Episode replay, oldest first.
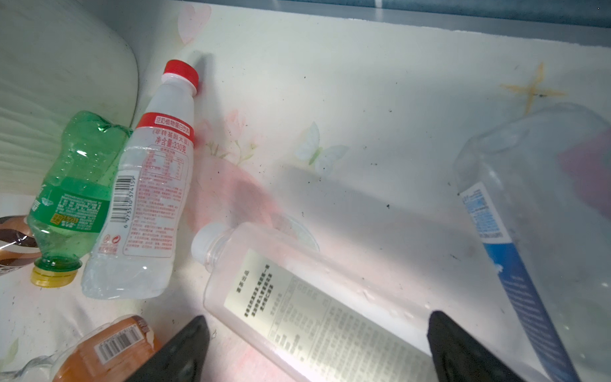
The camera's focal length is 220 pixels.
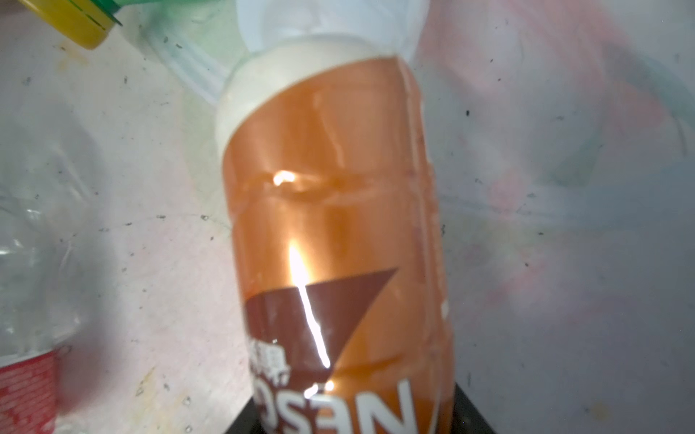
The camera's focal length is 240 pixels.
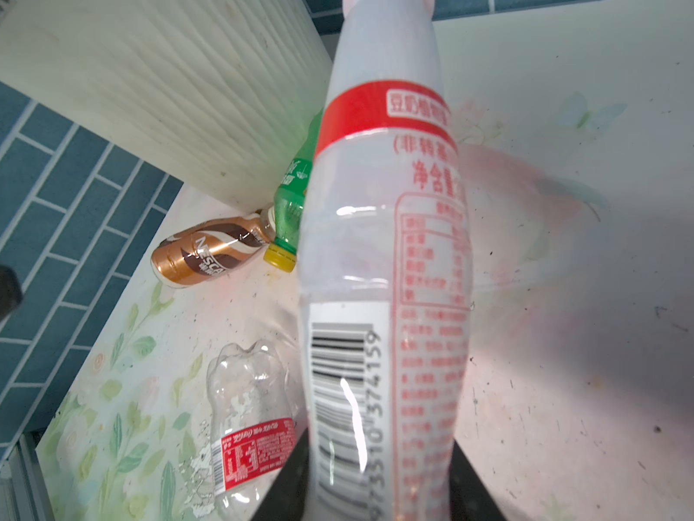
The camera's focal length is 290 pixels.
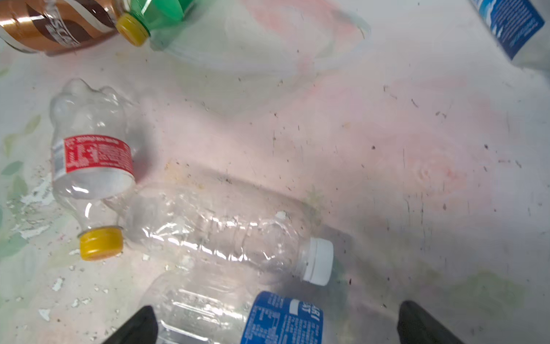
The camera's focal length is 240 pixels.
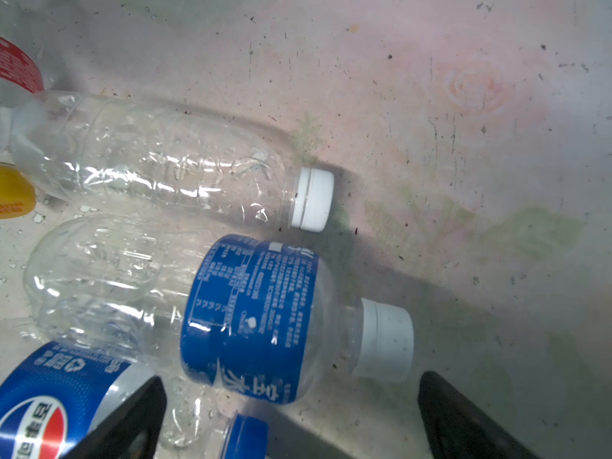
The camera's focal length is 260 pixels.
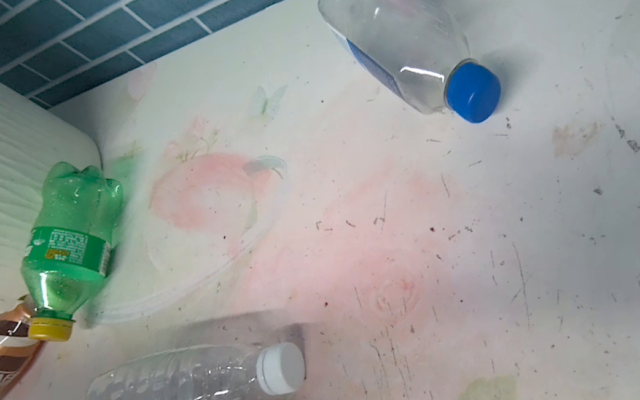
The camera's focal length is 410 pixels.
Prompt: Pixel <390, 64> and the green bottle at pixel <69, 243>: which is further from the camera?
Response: The green bottle at pixel <69, 243>.

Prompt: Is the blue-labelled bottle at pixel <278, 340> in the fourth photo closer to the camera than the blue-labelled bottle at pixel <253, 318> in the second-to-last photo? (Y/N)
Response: N.

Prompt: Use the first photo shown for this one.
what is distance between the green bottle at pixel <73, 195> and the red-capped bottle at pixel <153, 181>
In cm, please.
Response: About 8.7 centimeters.

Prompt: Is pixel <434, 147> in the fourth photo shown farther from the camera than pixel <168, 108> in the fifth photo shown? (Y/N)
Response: Y.

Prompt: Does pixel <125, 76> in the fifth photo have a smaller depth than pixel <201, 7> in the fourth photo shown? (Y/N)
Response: Y.

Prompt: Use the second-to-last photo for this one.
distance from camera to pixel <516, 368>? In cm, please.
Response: About 14.4 centimeters.

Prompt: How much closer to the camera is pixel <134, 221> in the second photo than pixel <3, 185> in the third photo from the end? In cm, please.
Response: 16.2 centimeters.

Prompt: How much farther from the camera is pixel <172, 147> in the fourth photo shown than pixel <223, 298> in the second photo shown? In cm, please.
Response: 15.2 centimeters.

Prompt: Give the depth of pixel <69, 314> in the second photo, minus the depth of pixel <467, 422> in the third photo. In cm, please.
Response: -7.5 centimeters.

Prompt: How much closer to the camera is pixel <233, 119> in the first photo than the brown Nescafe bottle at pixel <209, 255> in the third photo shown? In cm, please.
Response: 10.6 centimeters.

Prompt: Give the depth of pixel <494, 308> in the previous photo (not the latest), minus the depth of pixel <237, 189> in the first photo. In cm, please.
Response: -6.0 centimeters.

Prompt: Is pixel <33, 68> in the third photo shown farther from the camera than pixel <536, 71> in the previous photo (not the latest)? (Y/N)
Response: Y.

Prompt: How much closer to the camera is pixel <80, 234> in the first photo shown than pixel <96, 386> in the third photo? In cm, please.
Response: 22.4 centimeters.

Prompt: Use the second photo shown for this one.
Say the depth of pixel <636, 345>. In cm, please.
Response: About 9.5 centimeters.

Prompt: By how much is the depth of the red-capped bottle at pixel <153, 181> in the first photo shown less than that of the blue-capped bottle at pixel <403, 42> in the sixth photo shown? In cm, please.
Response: 10.2 centimeters.

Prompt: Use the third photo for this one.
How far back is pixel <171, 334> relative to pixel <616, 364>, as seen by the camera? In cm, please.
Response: About 23.3 centimeters.

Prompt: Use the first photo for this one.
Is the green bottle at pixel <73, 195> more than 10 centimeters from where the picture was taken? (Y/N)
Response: Y.

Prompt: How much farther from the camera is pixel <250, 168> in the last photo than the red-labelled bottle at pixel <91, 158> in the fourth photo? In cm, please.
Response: 21.6 centimeters.

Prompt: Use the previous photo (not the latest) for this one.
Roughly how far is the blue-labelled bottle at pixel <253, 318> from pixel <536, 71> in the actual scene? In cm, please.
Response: About 22.4 centimeters.

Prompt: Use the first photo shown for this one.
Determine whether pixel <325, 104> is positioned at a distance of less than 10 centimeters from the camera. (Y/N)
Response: N.

